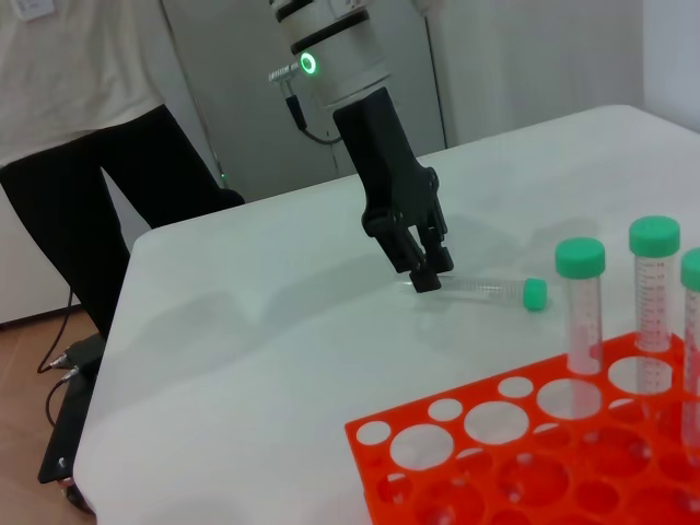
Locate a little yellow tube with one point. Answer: not visible
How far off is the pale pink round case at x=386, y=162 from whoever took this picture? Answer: not found
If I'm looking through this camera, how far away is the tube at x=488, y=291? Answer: 531 mm
